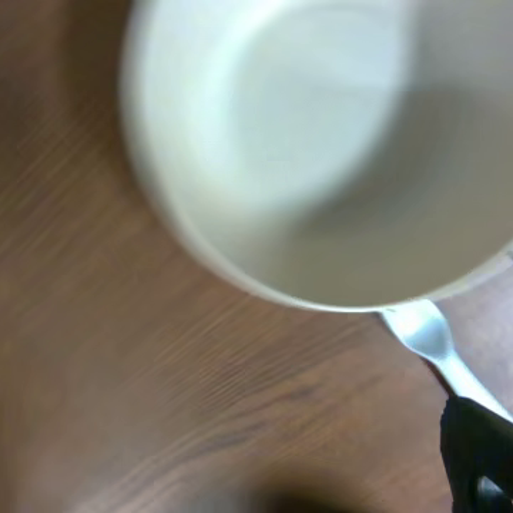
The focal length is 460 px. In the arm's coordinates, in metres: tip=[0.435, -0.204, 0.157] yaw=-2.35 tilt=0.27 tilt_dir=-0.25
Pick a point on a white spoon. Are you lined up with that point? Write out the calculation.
White spoon: pixel (416, 321)
Spot straight below the gripper: (237, 260)
Error right in the image ≈ 0.095 m
Error up in the image ≈ -0.029 m
Image right, in the arm's axes = (cos(yaw), sin(yaw)) = (cos(-2.35), sin(-2.35)) = (-0.703, -0.711)
Image up, in the arm's axes = (-sin(yaw), cos(yaw)) = (0.711, -0.703)
Move = error right × image right + error up × image up = 0.095 × (-0.703, -0.711) + (-0.029) × (0.711, -0.703) = (-0.087, -0.047) m
Target = tip + move = (0.435, -0.204) + (-0.087, -0.047) = (0.348, -0.251) m
Distance to move = √((-0.087)² + (-0.047)²) = 0.099 m
Lined up (within 0.02 m)? 0.099 ≥ 0.02, so no
